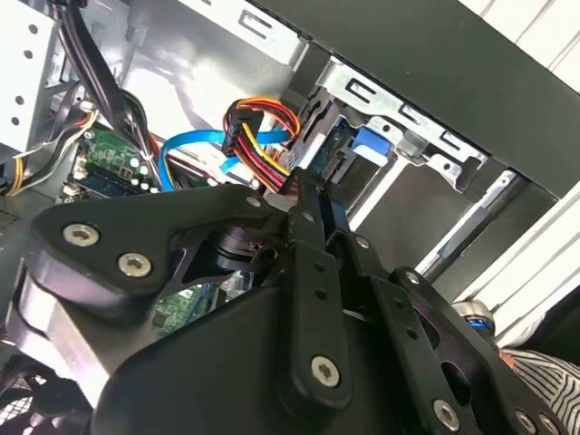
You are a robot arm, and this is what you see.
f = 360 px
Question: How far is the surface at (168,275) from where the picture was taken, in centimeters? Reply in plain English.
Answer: The distance from the camera to the surface at (168,275) is 7.3 centimetres.

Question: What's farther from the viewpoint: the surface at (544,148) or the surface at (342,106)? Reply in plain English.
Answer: Given the surface at (544,148) and the surface at (342,106), the farther one from the lens is the surface at (342,106).

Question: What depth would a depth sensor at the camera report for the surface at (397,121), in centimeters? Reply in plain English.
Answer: From where the picture was taken, the surface at (397,121) is about 16.0 centimetres away.

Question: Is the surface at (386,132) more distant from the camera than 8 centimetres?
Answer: Yes

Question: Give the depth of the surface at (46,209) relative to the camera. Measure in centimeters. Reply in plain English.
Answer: The camera is separated from the surface at (46,209) by 7.1 centimetres.

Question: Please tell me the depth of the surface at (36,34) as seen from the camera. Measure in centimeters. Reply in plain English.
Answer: The depth of the surface at (36,34) is 13.6 centimetres.

